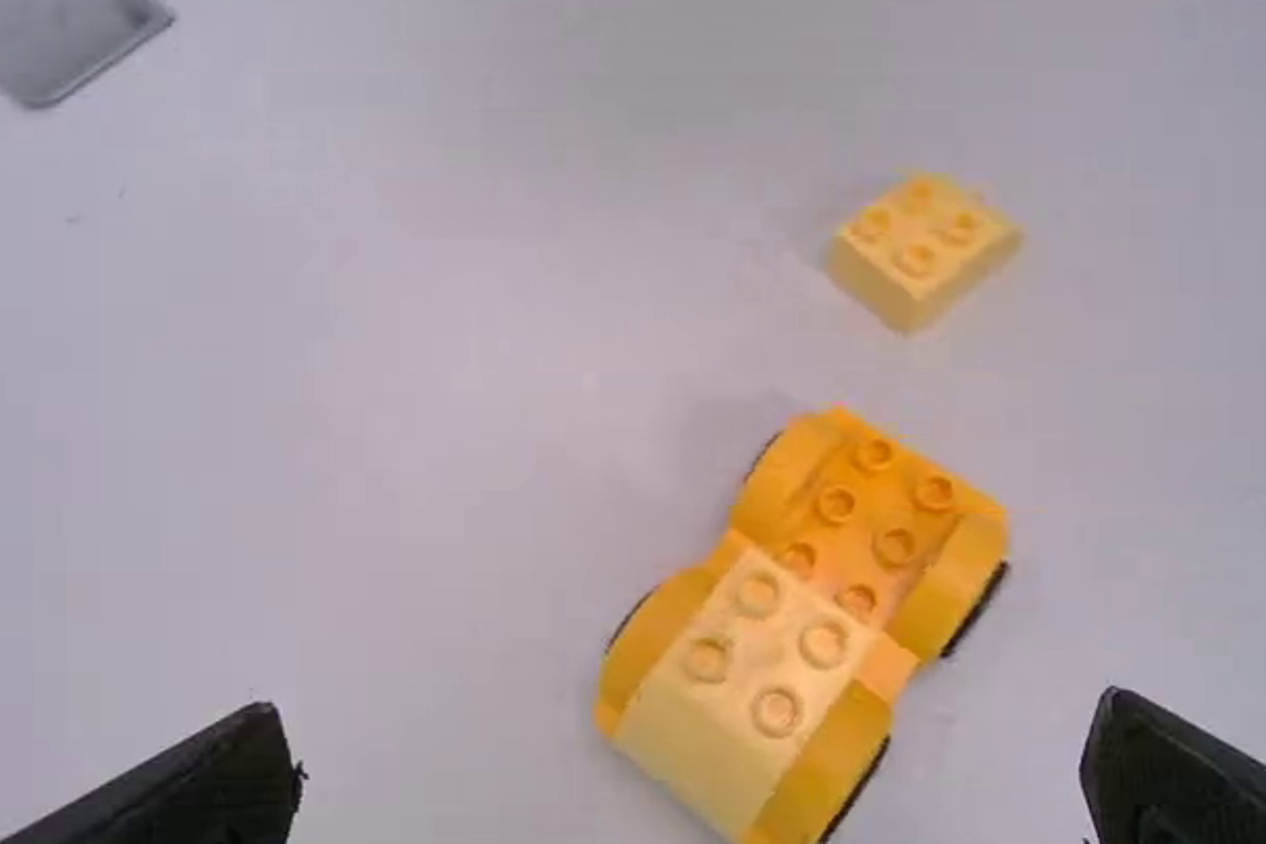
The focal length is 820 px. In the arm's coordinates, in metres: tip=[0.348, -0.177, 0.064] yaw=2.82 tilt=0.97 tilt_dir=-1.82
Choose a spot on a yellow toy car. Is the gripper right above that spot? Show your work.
Yellow toy car: at (757, 645)
Spot straight below the gripper: (724, 799)
Error right in the picture ≈ 0.008 m
Error up in the picture ≈ 0.028 m
Picture right, in the arm's axes = (cos(yaw), sin(yaw)) = (cos(2.82), sin(2.82)) = (-0.949, 0.316)
Picture up, in the arm's axes = (-sin(yaw), cos(yaw)) = (-0.316, -0.949)
Move = error right × picture right + error up × picture up = 0.008 × (-0.949, 0.316) + 0.028 × (-0.316, -0.949) = (-0.016, -0.024) m
New position = tip + move = (0.348, -0.177) + (-0.016, -0.024) = (0.332, -0.201) m
Length of the move = √((-0.016)² + (-0.024)²) = 0.029 m
Lined up (within 0.02 m)? 0.029 ≥ 0.02, so no
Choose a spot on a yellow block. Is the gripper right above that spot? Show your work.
Yellow block: at (924, 254)
Spot straight below the gripper: (724, 799)
Error right in the picture ≈ 0.057 m
Error up in the picture ≈ 0.136 m
Picture right, in the arm's axes = (cos(yaw), sin(yaw)) = (cos(2.82), sin(2.82)) = (-0.949, 0.316)
Picture up, in the arm's axes = (-sin(yaw), cos(yaw)) = (-0.316, -0.949)
Move = error right × picture right + error up × picture up = 0.057 × (-0.949, 0.316) + 0.136 × (-0.316, -0.949) = (-0.097, -0.111) m
New position = tip + move = (0.348, -0.177) + (-0.097, -0.111) = (0.251, -0.288) m
Length of the move = √((-0.097)² + (-0.111)²) = 0.147 m
Lined up (within 0.02 m)? 0.147 ≥ 0.02, so no
